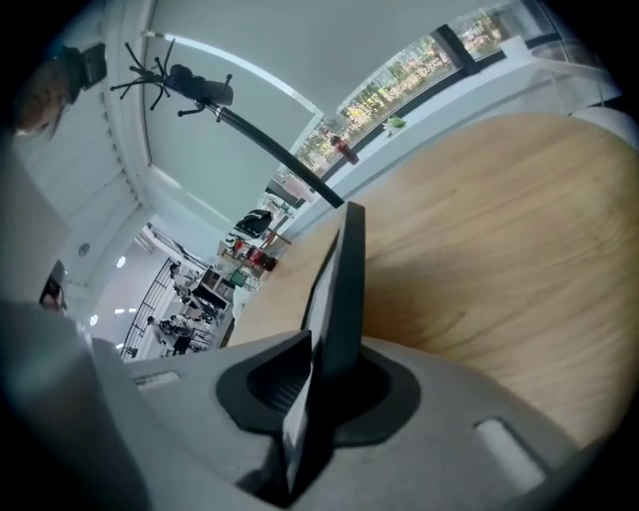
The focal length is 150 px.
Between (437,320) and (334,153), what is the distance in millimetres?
1253

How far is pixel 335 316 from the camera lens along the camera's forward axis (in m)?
0.083

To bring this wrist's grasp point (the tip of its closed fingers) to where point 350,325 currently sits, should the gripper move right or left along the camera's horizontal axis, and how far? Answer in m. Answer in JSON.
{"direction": "right", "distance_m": 0.024}

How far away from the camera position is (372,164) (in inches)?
27.53

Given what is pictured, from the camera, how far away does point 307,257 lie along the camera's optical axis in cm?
34.9

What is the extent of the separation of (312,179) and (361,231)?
1.674 ft

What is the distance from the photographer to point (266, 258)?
0.548 meters

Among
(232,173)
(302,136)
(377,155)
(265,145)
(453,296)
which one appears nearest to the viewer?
(453,296)

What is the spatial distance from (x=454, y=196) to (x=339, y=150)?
80.6cm

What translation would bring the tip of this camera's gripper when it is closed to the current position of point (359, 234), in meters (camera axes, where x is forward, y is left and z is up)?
(0.002, -0.036, 0.068)

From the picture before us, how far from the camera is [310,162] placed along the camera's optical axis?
114.9 cm

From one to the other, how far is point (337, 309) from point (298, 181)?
3.627 ft

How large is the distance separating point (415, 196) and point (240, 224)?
119.7 centimetres

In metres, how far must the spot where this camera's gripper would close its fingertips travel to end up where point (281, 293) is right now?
0.265

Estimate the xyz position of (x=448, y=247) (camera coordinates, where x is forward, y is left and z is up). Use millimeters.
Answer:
(110, -113, 7)

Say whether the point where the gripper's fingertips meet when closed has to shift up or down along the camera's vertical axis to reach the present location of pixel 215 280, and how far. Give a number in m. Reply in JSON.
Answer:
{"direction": "down", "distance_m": 0.445}

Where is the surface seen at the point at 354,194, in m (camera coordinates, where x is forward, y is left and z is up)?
(0.878, -0.210, 0.371)

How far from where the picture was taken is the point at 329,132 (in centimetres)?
69.2

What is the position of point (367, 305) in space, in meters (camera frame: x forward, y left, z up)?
(0.148, -0.049, -0.053)

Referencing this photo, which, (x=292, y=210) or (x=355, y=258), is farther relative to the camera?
(x=292, y=210)

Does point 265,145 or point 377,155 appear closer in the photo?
point 265,145

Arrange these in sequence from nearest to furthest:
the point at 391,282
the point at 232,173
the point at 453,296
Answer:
the point at 453,296 → the point at 391,282 → the point at 232,173

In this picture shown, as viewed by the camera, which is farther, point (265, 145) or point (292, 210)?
point (292, 210)

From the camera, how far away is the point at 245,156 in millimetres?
1025

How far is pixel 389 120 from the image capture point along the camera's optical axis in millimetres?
601

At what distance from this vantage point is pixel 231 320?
6.719 feet

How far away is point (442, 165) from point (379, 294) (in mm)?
198
